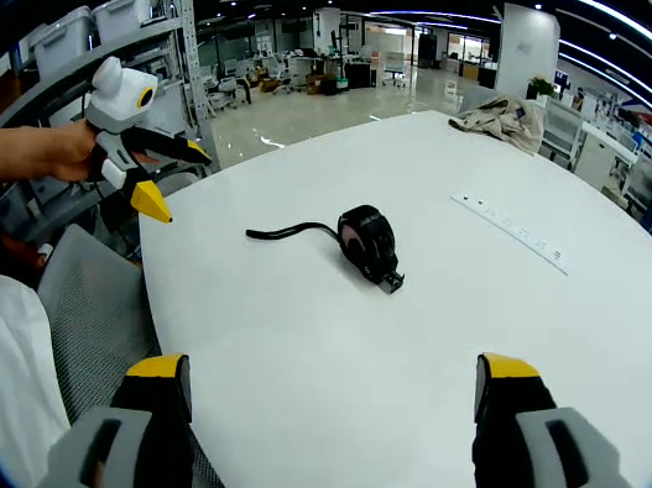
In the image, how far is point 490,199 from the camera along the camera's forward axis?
0.488 m

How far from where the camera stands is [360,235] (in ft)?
1.054

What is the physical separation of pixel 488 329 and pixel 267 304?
0.294 m

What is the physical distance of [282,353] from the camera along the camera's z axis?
285 mm

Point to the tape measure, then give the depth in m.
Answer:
(366,241), 0.319 m

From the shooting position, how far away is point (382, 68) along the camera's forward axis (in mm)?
4681

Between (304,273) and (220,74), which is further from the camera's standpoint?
(220,74)

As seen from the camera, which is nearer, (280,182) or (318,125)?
(280,182)

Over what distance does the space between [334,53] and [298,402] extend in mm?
5617

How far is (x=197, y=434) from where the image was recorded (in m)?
0.207

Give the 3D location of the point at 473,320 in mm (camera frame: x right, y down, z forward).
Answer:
(192, 102, 295)

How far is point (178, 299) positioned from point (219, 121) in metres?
4.073

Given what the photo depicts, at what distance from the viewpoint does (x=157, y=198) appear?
0.209 metres

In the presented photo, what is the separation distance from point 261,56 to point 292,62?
0.919 m

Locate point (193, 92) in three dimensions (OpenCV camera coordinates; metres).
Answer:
(-0.518, -0.581, 0.793)

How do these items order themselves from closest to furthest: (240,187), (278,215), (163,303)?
(163,303) → (278,215) → (240,187)

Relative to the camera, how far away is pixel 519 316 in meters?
0.285

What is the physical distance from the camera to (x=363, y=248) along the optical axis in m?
0.329

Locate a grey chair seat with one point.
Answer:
(94, 313)
